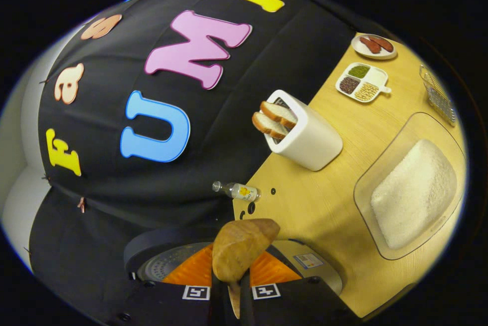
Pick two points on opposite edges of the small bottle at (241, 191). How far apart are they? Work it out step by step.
Real span: about 19.2 cm
Edges: (212, 185), (260, 196)
Span in the image = sqrt((260 - 212)^2 + (196 - 185)^2) = 49 px
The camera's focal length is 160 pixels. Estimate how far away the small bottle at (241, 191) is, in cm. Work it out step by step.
Depth = focal length * real span / span in the image = 160 * 19.2 / 49 = 62.7 cm
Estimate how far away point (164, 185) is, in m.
0.743
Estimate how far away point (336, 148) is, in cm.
31.6
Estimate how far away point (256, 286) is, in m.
0.063
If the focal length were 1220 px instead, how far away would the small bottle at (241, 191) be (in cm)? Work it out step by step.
Depth = focal length * real span / span in the image = 1220 * 19.2 / 49 = 478.0 cm
